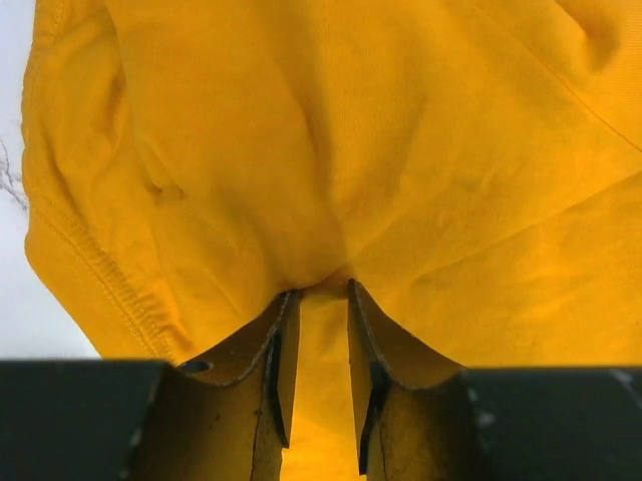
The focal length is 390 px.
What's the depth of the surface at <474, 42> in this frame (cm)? approximately 11.7 centimetres
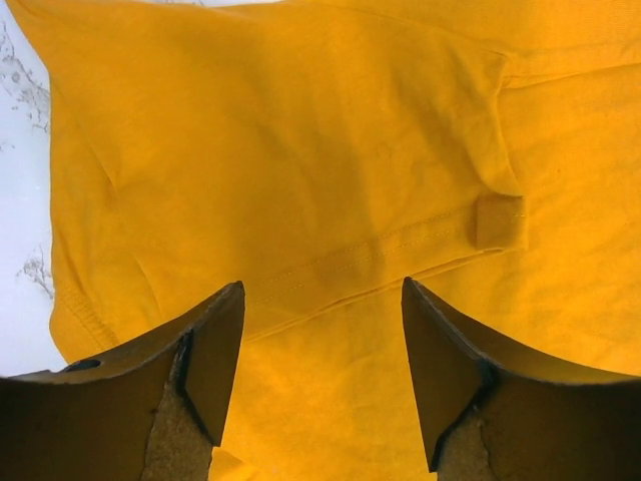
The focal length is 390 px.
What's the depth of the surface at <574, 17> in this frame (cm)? approximately 15.6 centimetres
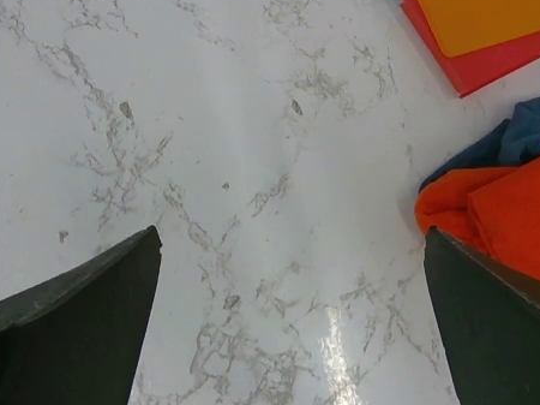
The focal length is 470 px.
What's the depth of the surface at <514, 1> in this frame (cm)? approximately 35.1 centimetres
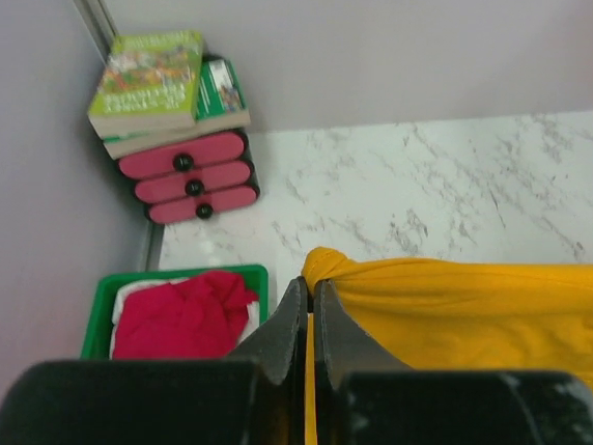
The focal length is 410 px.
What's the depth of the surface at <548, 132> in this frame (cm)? approximately 79.1 centimetres
